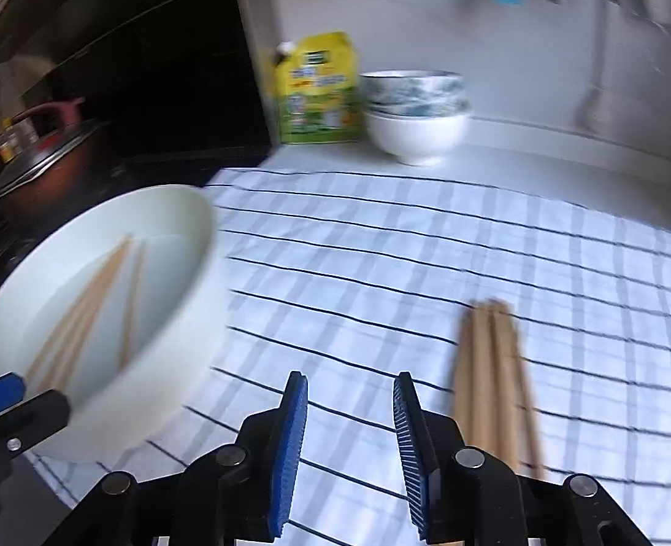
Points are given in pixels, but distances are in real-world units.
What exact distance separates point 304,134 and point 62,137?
36.9 cm

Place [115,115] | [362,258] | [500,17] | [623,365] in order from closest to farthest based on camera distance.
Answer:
[623,365] → [362,258] → [500,17] → [115,115]

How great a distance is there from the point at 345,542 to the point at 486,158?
47.3 cm

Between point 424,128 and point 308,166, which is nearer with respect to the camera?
point 424,128

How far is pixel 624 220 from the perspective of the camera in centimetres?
29.3

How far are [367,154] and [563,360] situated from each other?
0.385 m

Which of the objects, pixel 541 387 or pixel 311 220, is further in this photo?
pixel 311 220

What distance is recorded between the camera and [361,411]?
233mm

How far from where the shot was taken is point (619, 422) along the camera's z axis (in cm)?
18.5

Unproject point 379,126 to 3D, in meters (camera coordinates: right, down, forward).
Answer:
(0.051, -0.177, 0.428)

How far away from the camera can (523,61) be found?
403 mm

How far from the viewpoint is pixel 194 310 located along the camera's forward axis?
8.84 inches

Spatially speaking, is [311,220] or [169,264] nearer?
[169,264]

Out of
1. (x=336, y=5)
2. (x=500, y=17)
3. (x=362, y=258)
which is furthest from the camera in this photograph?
(x=336, y=5)

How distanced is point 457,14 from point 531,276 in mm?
365

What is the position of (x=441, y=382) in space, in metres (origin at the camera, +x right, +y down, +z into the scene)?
(0.072, 0.073, 0.239)

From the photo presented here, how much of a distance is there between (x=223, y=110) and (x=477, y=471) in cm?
61.5

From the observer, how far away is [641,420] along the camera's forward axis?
18.0 centimetres

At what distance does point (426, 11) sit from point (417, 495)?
541 mm

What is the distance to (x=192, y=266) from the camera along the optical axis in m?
0.338

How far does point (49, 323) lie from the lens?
1.035 ft

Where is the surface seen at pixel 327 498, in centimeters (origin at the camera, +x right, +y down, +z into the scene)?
(-0.5, 13.1, 19.2)

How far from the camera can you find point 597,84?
367 millimetres
